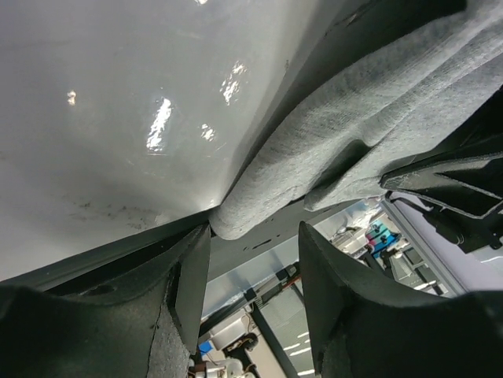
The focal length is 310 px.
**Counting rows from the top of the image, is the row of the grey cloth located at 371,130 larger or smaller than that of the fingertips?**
Smaller.

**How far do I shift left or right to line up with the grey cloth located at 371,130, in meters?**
Right: 0.053 meters.

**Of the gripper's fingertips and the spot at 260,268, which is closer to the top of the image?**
The gripper's fingertips.

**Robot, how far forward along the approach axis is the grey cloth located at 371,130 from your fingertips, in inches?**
1.0 inches.

